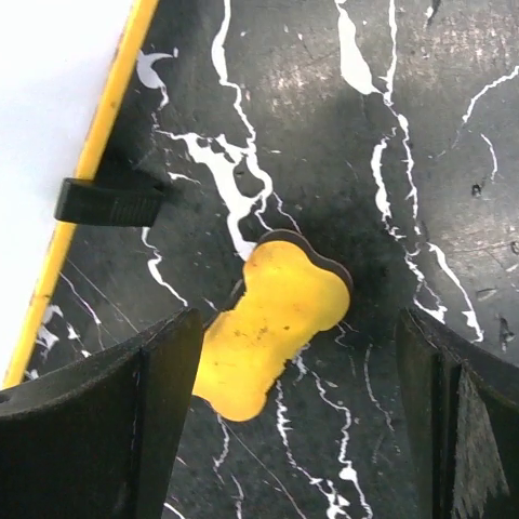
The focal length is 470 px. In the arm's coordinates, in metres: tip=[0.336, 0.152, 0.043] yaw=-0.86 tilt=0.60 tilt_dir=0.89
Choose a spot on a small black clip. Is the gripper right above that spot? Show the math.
Small black clip: pixel (110, 201)
Spot straight below the gripper: (299, 310)
Offset right in the picture: about -0.056 m
Offset up in the picture: about 0.036 m
Picture right, in the arm's axes = (cos(yaw), sin(yaw)) = (cos(-0.86), sin(-0.86)) = (0.652, -0.758)
Picture up, in the arm's axes = (-sin(yaw), cos(yaw)) = (0.758, 0.652)
Move = offset right * picture right + offset up * picture up = -0.056 * (0.652, -0.758) + 0.036 * (0.758, 0.652) = (-0.009, 0.066) m
New position = tip + move = (0.336, 0.152) + (-0.009, 0.066) = (0.327, 0.218) m
Length of the move = sqrt((-0.009)^2 + 0.066^2) = 0.067 m
Lined up (within 0.02 m)? 0.067 >= 0.02, so no
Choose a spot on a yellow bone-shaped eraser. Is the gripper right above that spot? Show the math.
Yellow bone-shaped eraser: pixel (269, 330)
Spot straight below the gripper: (299, 310)
Offset right in the picture: about -0.010 m
Offset up in the picture: about -0.009 m
Picture right, in the arm's axes = (cos(yaw), sin(yaw)) = (cos(-0.86), sin(-0.86)) = (0.652, -0.758)
Picture up, in the arm's axes = (-sin(yaw), cos(yaw)) = (0.758, 0.652)
Move = offset right * picture right + offset up * picture up = -0.010 * (0.652, -0.758) + (-0.009) * (0.758, 0.652) = (-0.013, 0.002) m
New position = tip + move = (0.336, 0.152) + (-0.013, 0.002) = (0.323, 0.154) m
Length of the move = sqrt((-0.013)^2 + 0.002^2) = 0.013 m
Lined up (within 0.02 m)? 0.013 < 0.02, so yes
